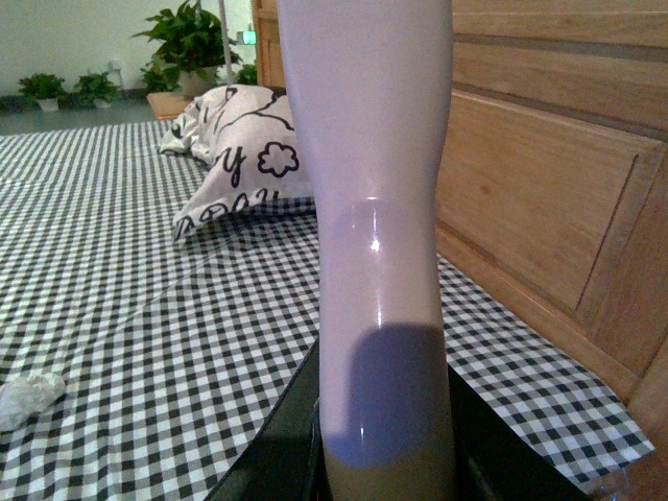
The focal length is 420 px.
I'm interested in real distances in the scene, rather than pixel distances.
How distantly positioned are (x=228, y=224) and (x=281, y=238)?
116mm

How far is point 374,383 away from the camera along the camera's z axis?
0.218 feet

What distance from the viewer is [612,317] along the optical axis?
0.44 metres

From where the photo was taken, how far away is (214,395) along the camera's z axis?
0.41 meters

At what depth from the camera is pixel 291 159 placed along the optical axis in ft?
2.32

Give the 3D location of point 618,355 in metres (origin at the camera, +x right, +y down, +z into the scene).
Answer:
(0.297, 0.105, 0.431)

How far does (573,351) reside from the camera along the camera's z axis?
484mm

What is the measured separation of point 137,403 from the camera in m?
0.41

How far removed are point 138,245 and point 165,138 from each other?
1.579 feet

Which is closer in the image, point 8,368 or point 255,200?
point 8,368

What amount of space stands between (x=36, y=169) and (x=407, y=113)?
119.1 cm

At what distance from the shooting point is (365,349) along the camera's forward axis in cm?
6.9

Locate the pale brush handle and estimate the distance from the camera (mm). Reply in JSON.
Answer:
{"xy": [376, 209], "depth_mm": 79}

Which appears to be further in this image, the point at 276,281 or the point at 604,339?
the point at 276,281

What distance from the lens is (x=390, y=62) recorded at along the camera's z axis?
87 millimetres

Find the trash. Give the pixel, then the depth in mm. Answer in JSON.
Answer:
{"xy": [30, 397], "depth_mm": 387}

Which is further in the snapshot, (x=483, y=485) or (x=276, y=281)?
(x=276, y=281)

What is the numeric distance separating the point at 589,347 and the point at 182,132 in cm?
95.5

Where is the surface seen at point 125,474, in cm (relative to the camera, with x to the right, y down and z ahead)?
(-17.5, 18.4, 34.6)
